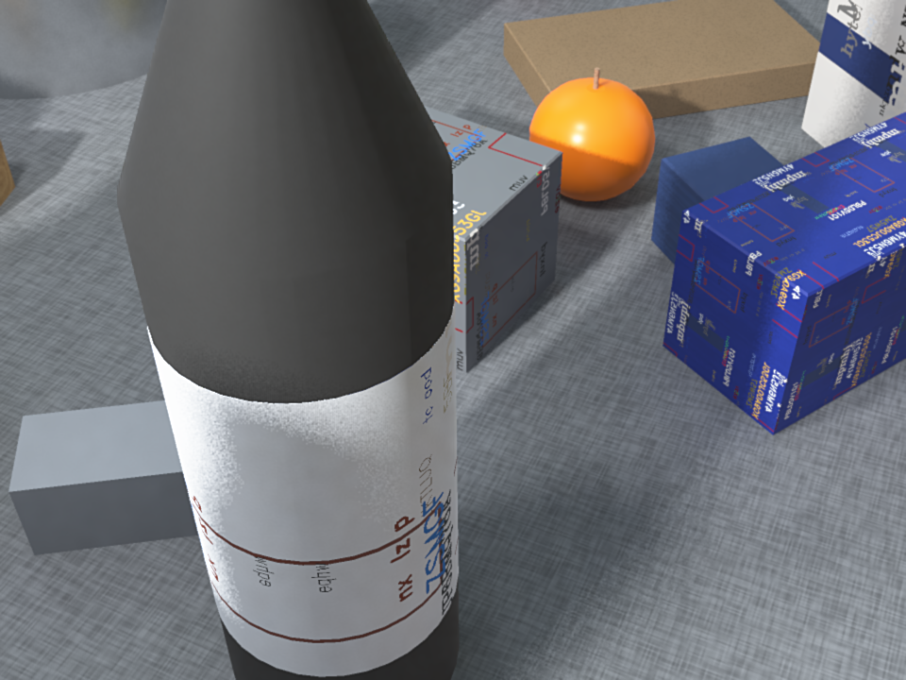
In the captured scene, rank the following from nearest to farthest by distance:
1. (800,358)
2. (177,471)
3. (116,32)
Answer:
(177,471), (800,358), (116,32)

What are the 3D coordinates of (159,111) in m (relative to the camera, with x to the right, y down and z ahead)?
(-0.060, -0.046, 0.231)

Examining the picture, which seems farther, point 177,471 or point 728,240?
point 728,240

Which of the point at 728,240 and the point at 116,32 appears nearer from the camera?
the point at 728,240

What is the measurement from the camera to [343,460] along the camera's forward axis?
0.270 meters

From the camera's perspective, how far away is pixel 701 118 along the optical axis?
63.5cm

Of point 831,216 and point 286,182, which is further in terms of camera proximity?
point 831,216

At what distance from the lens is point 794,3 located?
2.436 ft

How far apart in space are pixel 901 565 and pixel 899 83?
0.250 meters

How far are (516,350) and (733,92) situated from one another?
241 millimetres

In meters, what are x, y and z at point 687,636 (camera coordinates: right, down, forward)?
(0.079, 0.100, 0.384)

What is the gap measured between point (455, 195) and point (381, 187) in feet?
0.737

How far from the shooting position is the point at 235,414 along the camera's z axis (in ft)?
0.855

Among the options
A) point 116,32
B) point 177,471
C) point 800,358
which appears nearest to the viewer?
point 177,471

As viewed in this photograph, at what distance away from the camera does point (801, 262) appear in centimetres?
41.9

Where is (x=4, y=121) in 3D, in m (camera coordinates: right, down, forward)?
(-0.252, -0.123, 0.641)

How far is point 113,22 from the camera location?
0.648 meters

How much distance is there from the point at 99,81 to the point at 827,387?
446 mm

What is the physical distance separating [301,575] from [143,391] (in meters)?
0.204

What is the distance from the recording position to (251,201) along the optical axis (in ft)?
0.744

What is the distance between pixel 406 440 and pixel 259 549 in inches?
2.00

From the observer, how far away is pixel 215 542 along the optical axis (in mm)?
305

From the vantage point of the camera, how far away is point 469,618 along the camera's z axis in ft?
1.280
